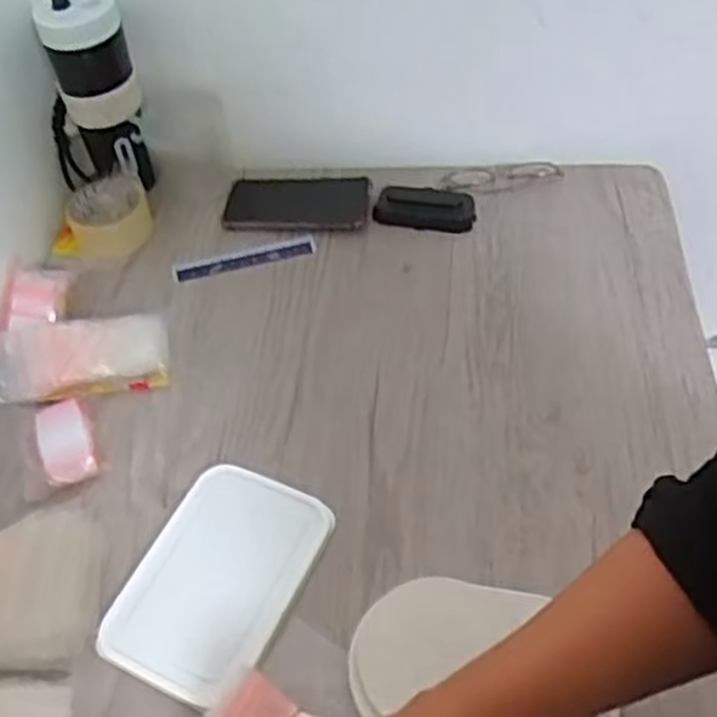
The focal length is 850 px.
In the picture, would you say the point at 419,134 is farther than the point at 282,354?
Yes

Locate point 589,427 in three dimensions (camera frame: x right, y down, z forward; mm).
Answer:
(200, 60, 756)

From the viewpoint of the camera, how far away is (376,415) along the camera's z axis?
77.2 cm

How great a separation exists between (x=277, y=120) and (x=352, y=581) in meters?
0.525

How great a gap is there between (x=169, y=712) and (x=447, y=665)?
0.658ft

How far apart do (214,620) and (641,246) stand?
554 mm

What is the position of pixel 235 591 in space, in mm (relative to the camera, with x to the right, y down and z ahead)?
(-96, 182, 669)

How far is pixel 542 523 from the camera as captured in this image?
0.693 meters

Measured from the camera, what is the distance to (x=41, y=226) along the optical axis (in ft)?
3.636

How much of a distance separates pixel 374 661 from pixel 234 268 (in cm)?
44.4

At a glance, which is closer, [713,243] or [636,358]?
[636,358]

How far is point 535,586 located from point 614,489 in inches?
4.57

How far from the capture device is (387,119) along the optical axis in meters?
0.917

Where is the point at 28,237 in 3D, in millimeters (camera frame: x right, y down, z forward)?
(-439, -161, 1107)

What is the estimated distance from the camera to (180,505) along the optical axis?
70.9cm

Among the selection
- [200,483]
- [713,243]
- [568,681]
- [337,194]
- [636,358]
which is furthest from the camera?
[713,243]

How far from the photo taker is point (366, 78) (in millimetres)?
853

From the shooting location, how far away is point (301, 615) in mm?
665

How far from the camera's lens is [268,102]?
915 millimetres

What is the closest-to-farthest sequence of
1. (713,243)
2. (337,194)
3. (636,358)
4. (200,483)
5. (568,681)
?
(568,681) → (200,483) → (636,358) → (337,194) → (713,243)

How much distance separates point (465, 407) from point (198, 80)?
455 millimetres

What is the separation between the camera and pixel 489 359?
0.802m

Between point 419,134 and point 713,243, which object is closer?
point 419,134
